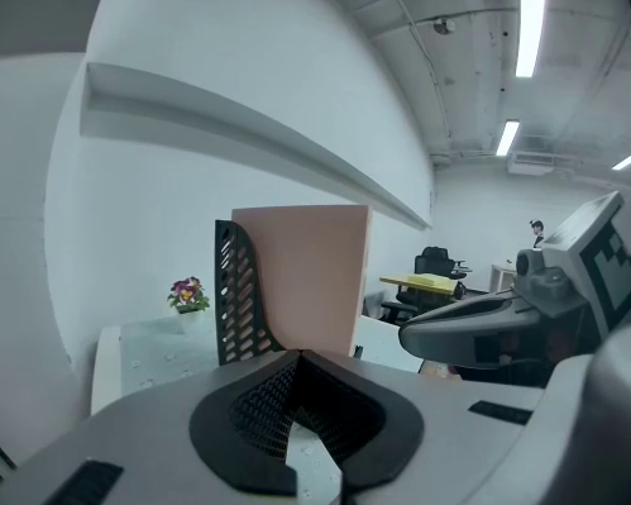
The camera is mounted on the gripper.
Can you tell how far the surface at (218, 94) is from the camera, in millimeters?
It's roughly 452 millimeters from the lens.
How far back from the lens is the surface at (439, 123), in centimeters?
The camera is 261.7 centimeters from the surface at (439, 123).
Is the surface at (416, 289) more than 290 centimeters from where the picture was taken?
Nope
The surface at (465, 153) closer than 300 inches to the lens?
Yep
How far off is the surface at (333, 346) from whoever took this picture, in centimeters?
The surface at (333, 346) sits about 24.2 centimeters away.
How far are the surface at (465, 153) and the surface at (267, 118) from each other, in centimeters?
I'd say 443.5 centimeters.
